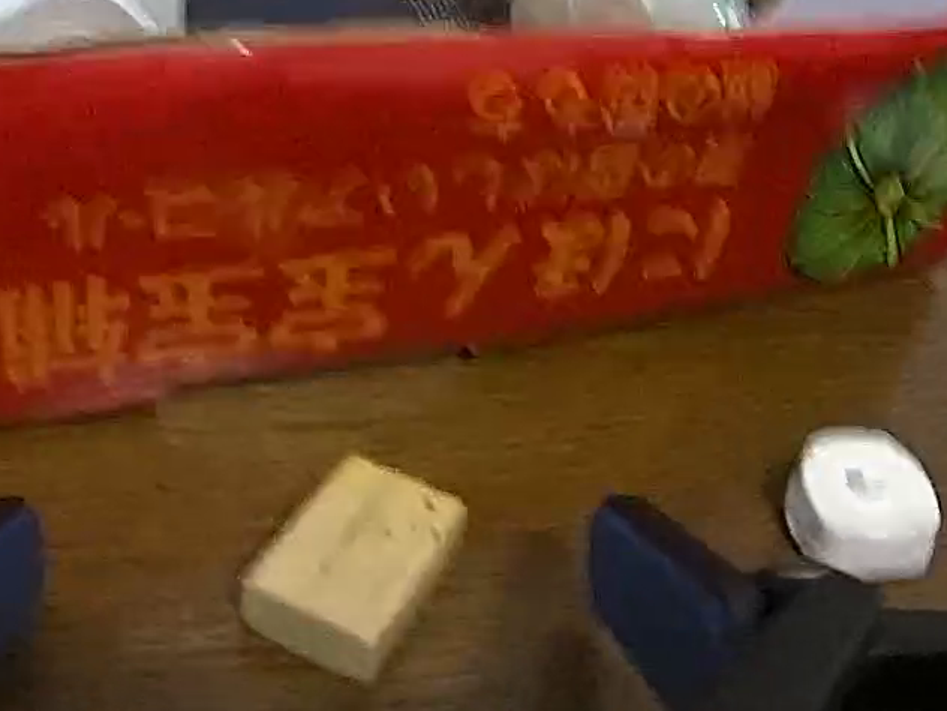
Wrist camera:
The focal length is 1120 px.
Query: For someone facing the lens head-on, which arm, right or left, could reach the small white cap at pixel [862, 500] without crossing their body?
(1) right
(2) left
Result: 2
Query: If the robot pushed the yellow block at pixel [355, 563] sideways toward the small white cap at pixel [862, 500], would it push to the left or right, as seen by the camera?
(1) left
(2) right
Result: 2
Query: Starting at the middle of the photo, does the path to the red cardboard box at pixel [188, 225] head towards or away from the right border?
(1) away from
(2) towards
Result: 1
